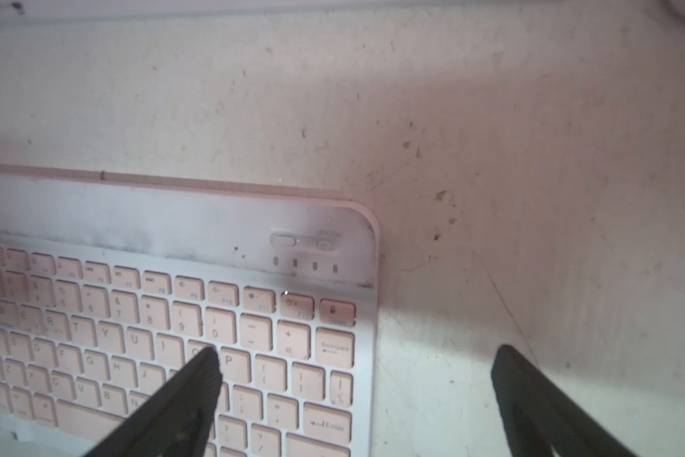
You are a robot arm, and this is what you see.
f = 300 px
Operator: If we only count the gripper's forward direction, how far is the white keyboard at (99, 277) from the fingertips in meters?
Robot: 0.049
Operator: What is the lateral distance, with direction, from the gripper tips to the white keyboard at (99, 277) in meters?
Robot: left: 0.126
